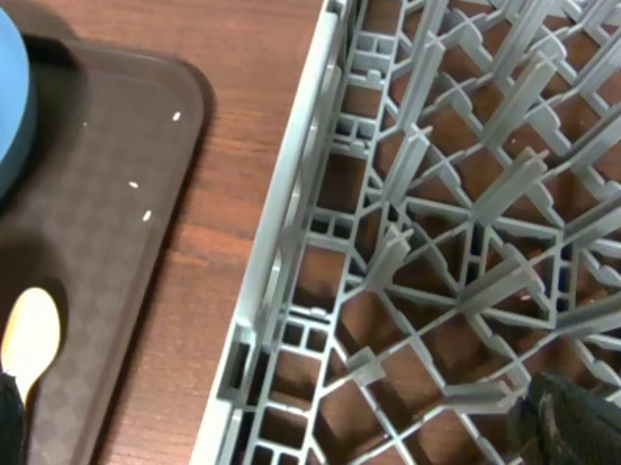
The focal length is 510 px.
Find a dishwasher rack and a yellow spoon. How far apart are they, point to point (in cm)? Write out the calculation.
Dishwasher rack: at (512, 230), depth ~ 29.6 cm
Yellow spoon: at (28, 348), depth ~ 29.3 cm
Difference in the image plane ~ 28.9 cm
Depth difference = 29.6 - 29.3 = 0.3 cm
Straight-line distance = sqrt(difference in the image plane**2 + depth difference**2) = sqrt(28.9**2 + 0.3**2) = 28.9 cm
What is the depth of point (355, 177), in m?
0.321
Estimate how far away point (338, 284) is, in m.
0.303
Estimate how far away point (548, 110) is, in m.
0.305
